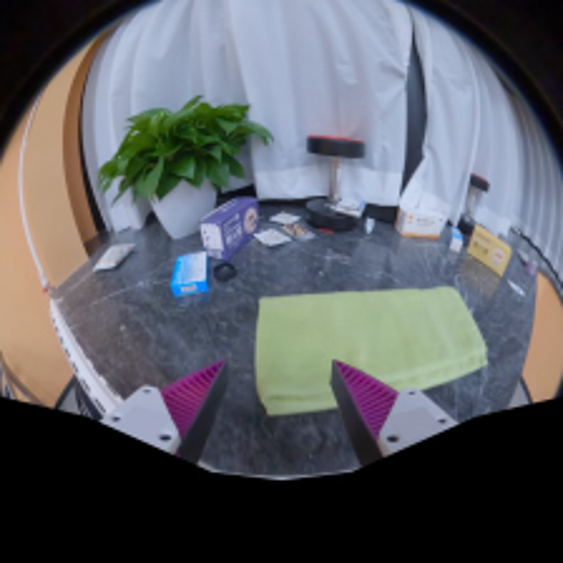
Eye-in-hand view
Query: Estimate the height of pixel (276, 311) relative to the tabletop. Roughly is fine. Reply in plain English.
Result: Measured up from the tabletop, pixel (276, 311) is at 3 cm.
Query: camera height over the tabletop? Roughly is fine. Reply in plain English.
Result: The lens's height over the tabletop is 27 cm.
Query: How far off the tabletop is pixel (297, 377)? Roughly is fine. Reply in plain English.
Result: Measured up from the tabletop, pixel (297, 377) is at 3 cm.
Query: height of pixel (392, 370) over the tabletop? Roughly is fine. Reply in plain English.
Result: Pixel (392, 370) is 2 cm above the tabletop.
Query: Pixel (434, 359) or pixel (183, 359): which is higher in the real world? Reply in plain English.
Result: The one that's higher is pixel (434, 359).
